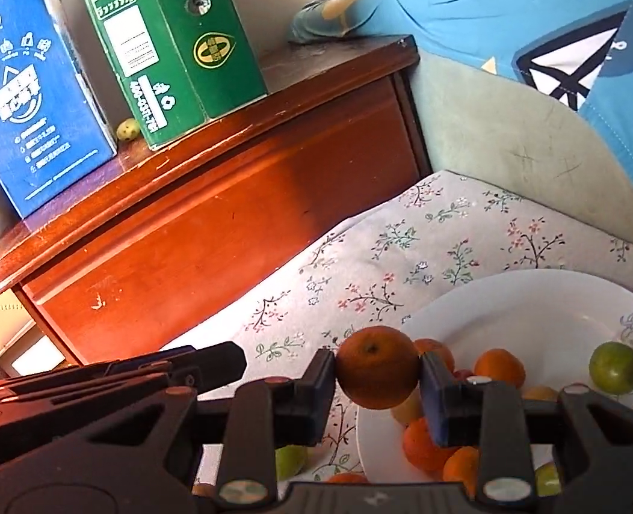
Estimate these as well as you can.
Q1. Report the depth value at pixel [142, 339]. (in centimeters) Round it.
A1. It's about 43 cm away.

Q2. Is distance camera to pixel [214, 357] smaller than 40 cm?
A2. yes

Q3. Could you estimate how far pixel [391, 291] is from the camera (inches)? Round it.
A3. The camera is 14 in from pixel [391, 291].

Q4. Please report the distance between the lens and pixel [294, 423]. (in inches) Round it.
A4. It's roughly 4 in from the lens.

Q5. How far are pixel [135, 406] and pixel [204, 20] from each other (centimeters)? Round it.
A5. Roughly 33 cm in a straight line.

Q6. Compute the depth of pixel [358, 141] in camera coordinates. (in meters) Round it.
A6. Close to 0.45 m.

